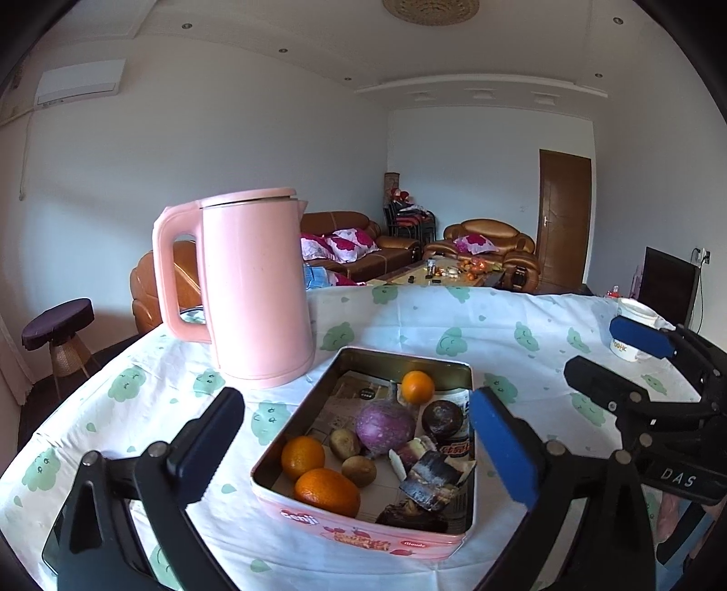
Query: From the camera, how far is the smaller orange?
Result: 27.7 cm.
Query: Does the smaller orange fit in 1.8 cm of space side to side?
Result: Nope.
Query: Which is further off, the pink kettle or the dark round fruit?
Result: The pink kettle.
